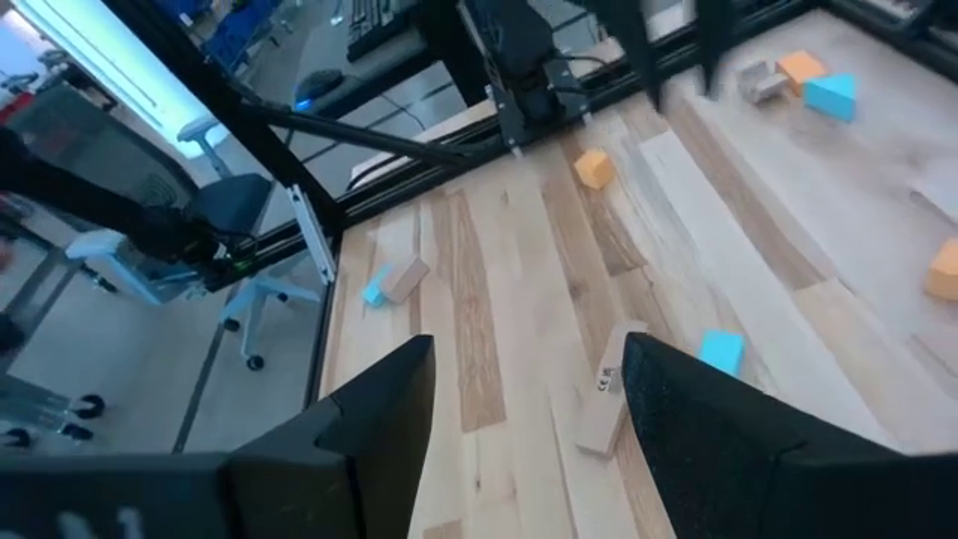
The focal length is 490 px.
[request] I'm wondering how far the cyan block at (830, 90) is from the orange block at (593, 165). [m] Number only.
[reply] 0.243
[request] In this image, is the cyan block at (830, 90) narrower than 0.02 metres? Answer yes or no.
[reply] No
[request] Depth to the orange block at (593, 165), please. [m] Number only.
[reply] 0.570
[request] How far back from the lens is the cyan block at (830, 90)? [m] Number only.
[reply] 0.480
